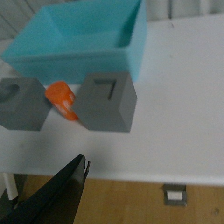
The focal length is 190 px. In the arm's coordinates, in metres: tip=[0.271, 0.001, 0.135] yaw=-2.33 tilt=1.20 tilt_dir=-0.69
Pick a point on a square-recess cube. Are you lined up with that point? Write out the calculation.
Square-recess cube: pixel (105, 102)
Where the gripper would land if it went straight down: (169, 222)
Gap right in the picture ≈ -0.090 m
Gap up in the picture ≈ 0.170 m
Picture right, in the arm's axes = (cos(yaw), sin(yaw)) = (cos(-2.33), sin(-2.33)) = (-0.688, -0.725)
Picture up, in the arm's axes = (-sin(yaw), cos(yaw)) = (0.725, -0.688)
Move = gap right × picture right + gap up × picture up = -0.090 × (-0.688, -0.725) + 0.170 × (0.725, -0.688) = (0.185, -0.052) m
Goal = tip + move = (0.271, 0.001) + (0.185, -0.052) = (0.456, -0.051) m
Distance to move = √(0.185² + (-0.052)²) = 0.192 m
Lined up (within 0.02 m)? 0.192 ≥ 0.02, so no
